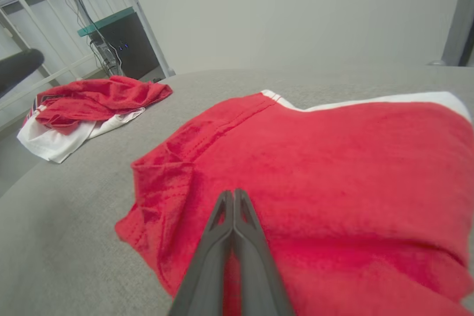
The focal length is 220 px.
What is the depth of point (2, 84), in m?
0.159
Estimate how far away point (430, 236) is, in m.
0.067
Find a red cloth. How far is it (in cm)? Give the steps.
Pixel: (94, 99)
Endpoints: (37, 119), (141, 82)
Span in the image = sqrt((141 - 37)**2 + (119 - 82)**2) = 110 px
Physical span ~ 17.5 cm
Distance = focal length * physical span / span in the image = 220 * 17.5 / 110 = 35.0 cm
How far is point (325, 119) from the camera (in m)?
0.125
